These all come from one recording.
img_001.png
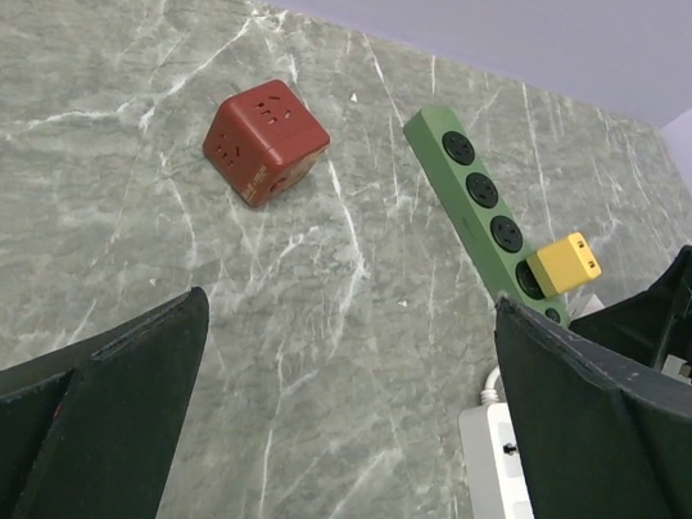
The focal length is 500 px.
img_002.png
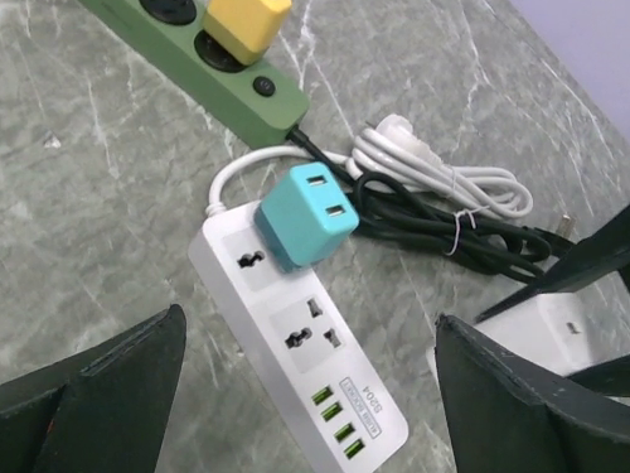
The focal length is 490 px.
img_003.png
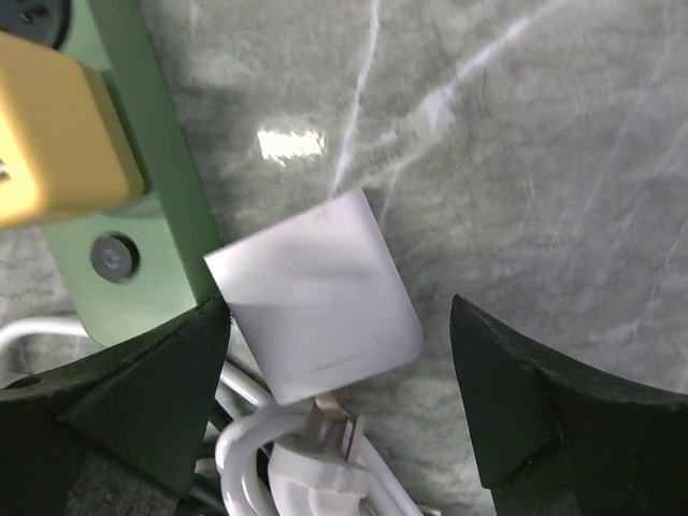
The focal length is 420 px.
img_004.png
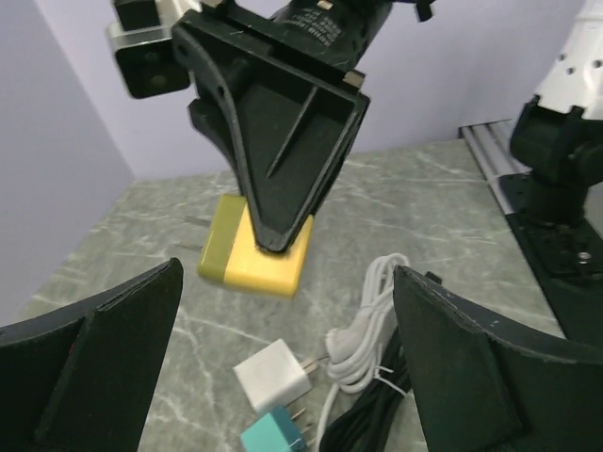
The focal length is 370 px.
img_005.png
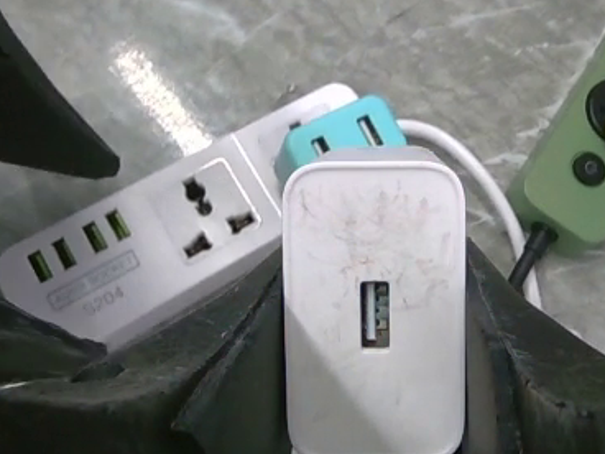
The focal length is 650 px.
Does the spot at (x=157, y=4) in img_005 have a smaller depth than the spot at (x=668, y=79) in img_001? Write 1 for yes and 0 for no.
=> 1
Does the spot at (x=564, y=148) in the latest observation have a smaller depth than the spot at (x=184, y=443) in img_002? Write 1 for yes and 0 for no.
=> 0
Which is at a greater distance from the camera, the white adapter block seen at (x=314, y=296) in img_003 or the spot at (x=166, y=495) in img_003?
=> The white adapter block seen at (x=314, y=296) in img_003
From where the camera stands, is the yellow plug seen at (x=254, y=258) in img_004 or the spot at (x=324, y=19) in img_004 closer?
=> The yellow plug seen at (x=254, y=258) in img_004
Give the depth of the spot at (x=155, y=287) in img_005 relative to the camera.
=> 261 mm
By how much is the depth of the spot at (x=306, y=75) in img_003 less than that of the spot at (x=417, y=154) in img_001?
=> 319 mm
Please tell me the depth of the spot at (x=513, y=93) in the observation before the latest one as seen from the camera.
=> 652 mm
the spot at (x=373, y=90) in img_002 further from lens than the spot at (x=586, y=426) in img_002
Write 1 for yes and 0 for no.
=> 1
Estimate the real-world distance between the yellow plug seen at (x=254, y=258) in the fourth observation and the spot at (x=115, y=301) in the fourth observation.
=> 68 mm
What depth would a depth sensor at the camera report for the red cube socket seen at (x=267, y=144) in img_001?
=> 311 mm
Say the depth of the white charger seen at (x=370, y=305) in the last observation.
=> 114 mm
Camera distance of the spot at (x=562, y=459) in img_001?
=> 96 mm
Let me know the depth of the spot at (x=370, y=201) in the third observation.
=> 153 mm
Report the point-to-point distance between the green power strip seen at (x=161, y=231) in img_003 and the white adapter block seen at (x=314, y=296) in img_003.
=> 53 mm
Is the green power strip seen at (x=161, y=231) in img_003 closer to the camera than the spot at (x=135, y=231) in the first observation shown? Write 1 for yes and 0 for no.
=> 1
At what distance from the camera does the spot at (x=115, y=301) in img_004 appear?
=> 99 mm
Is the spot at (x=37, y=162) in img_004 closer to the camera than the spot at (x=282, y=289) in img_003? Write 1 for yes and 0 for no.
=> 0
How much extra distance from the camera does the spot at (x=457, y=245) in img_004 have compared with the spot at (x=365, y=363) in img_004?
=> 131 mm
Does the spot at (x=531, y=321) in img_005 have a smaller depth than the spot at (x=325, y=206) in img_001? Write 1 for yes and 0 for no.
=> 1
